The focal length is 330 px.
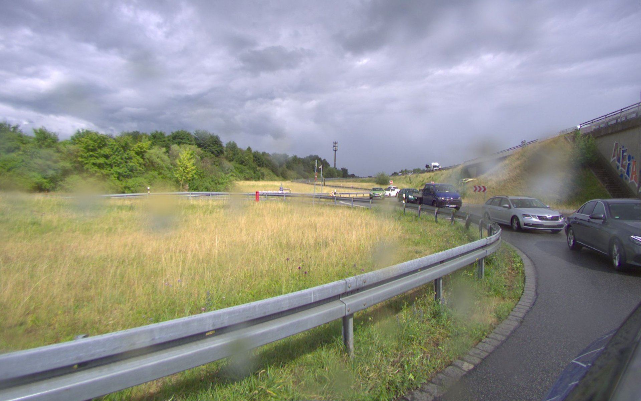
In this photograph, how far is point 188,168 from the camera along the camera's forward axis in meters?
48.7

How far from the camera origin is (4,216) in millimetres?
17583

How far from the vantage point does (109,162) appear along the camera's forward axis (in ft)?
155

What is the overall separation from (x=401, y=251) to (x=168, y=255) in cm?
659

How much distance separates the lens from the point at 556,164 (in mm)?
29086

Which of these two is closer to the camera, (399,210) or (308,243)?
(308,243)

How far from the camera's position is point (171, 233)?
49.6 ft

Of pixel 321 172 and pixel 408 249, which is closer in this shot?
pixel 408 249

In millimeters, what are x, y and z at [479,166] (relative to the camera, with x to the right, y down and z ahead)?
(35295, -6351, 71756)

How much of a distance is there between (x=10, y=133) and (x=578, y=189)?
68.6 metres

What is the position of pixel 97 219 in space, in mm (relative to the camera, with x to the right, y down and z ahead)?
(-13391, 1341, 20335)

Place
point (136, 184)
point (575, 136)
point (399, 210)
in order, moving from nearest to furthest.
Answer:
1. point (399, 210)
2. point (575, 136)
3. point (136, 184)

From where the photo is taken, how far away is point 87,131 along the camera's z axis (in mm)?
52840

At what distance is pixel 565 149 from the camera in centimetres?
3011

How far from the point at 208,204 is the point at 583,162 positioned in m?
31.6

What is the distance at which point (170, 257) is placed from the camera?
9101mm

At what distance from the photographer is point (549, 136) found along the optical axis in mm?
40416

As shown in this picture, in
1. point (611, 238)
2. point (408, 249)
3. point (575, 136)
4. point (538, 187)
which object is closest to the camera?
point (611, 238)

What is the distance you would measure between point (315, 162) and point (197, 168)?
32.4 meters

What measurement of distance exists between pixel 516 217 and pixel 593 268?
7.40m

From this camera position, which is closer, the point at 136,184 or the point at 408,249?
the point at 408,249

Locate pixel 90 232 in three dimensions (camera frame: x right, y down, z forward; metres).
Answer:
(-10.64, 1.62, 15.66)

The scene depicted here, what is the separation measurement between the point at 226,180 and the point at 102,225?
37604 mm
